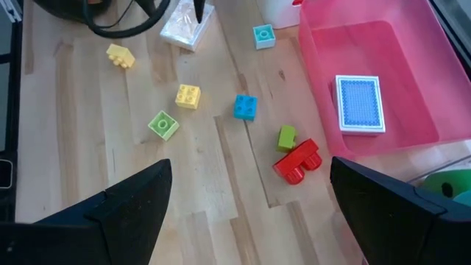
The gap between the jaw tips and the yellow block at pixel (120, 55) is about 37 centimetres.
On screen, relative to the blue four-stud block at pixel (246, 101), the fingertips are lower.
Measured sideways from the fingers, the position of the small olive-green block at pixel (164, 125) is 12 centimetres left.
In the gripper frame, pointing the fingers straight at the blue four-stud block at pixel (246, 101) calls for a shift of 1 centimetre right and 3 centimetres down.
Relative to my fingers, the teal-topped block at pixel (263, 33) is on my right.
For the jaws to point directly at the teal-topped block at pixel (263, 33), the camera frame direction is up.
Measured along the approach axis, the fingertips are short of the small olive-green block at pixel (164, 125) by 25 centimetres.
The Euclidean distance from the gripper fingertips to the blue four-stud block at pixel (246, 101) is 26 centimetres.
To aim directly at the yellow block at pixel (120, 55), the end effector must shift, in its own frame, up.
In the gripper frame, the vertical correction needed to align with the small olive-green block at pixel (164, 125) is 7 centimetres down.
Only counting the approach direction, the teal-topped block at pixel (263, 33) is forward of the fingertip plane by 34 centimetres.
